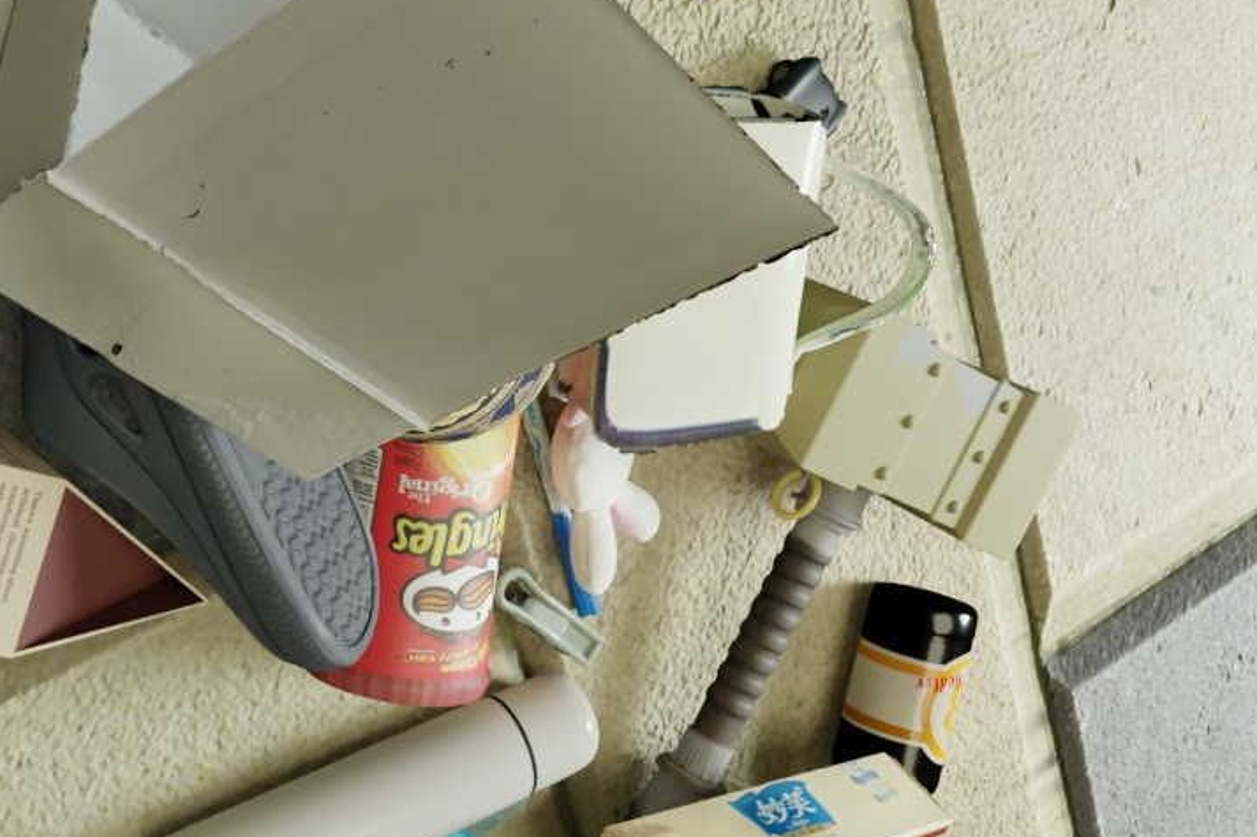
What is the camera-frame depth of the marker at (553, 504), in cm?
80.8
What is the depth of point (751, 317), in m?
0.686
